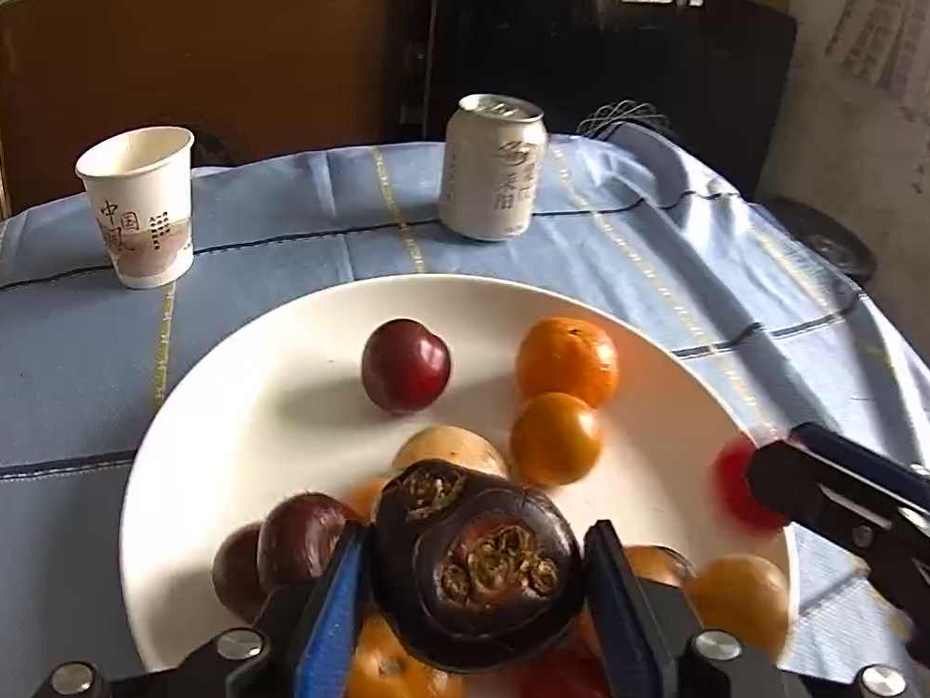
How far is the white bowl at x=261, y=433 to the paper cup at x=140, y=204? Use a full sentence.

The Euclidean distance from the white bowl at x=261, y=433 to the paper cup at x=140, y=204 measures 15.9 cm.

Distance of the dark purple fruit at x=475, y=574 relative to the drink can at x=493, y=166? Use a full sentence.

The distance of the drink can at x=493, y=166 from the dark purple fruit at x=475, y=574 is about 29.8 cm.

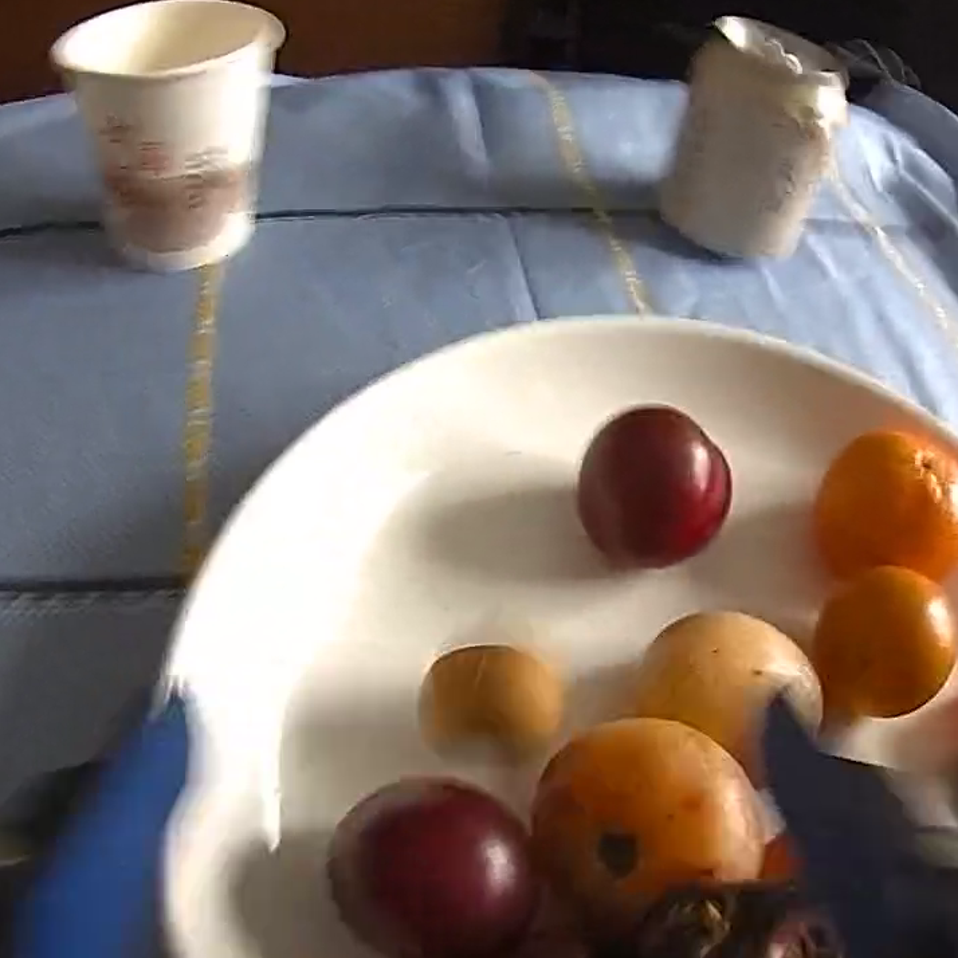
How far is the paper cup at x=164, y=129 to the white drink can at x=757, y=148? Use a full sentence.

The Euclidean distance from the paper cup at x=164, y=129 to the white drink can at x=757, y=148 measures 21.5 cm.

Distance of the white bowl at x=377, y=518 relative to the small brown fruit at x=494, y=699? Use a full sentence.

The distance of the small brown fruit at x=494, y=699 from the white bowl at x=377, y=518 is about 5.3 cm.

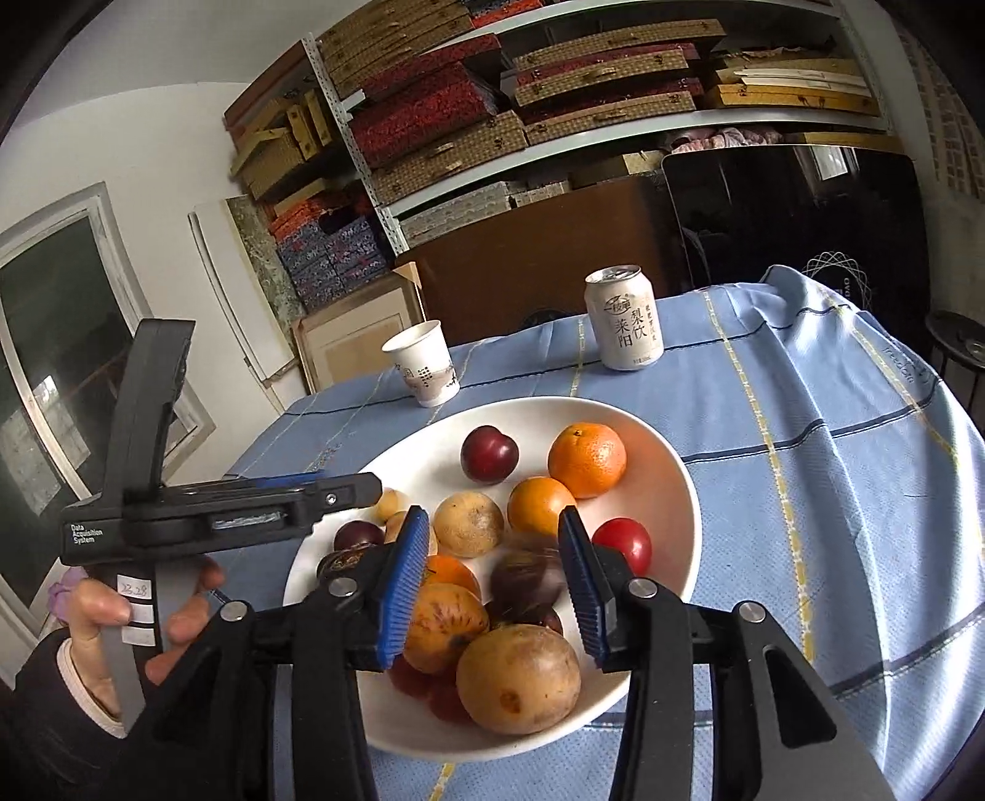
How far is the paper cup at x=423, y=363 to the white bowl at x=676, y=486? Use a full sentence.

The Euclidean distance from the paper cup at x=423, y=363 to the white bowl at x=676, y=486 measures 30.1 cm.

Distance of the dark purple fruit at x=525, y=575 relative to the white drink can at x=623, y=318? Use a full sentence.

The distance of the white drink can at x=623, y=318 from the dark purple fruit at x=525, y=575 is about 24.0 cm.

